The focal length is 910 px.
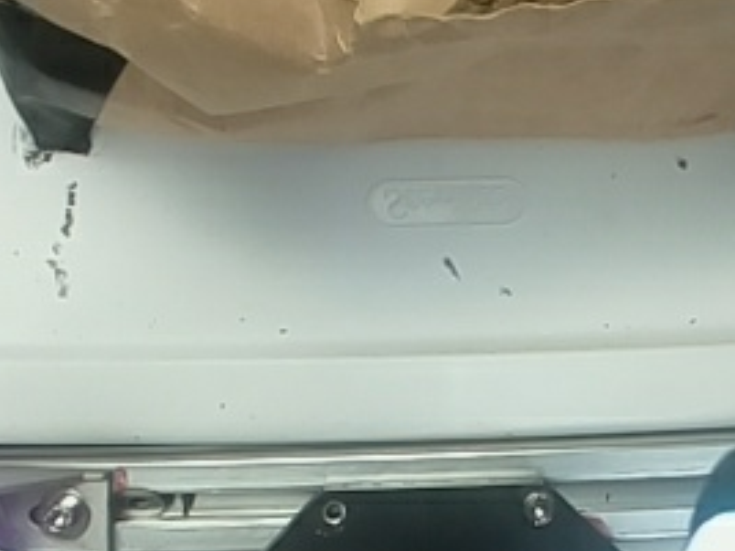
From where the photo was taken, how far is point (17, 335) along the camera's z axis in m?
0.29

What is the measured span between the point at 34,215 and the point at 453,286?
0.451 feet

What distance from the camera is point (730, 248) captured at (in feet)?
0.97

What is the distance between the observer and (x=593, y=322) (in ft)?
0.96

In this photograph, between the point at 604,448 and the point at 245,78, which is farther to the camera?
the point at 604,448

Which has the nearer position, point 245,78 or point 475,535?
point 245,78

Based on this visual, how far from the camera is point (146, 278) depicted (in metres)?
0.29

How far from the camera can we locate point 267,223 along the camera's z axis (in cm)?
29.0

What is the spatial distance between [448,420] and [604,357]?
0.05 metres

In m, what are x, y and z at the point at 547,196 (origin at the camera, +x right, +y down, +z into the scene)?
(0.058, -0.025, 0.293)

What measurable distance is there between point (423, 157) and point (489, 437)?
0.09m

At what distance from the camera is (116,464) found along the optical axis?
0.29 meters

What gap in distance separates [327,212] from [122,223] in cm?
6.7

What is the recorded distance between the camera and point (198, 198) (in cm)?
29.0

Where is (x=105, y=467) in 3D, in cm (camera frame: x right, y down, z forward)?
(-8.3, 6.1, 28.7)

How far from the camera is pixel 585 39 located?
0.563ft

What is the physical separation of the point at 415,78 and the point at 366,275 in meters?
0.11

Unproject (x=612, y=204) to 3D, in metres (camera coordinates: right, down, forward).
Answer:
(0.079, -0.023, 0.293)

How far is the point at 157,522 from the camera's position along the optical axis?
28.6 cm

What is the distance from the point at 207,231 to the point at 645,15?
16.7 cm

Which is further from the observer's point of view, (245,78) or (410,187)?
(410,187)
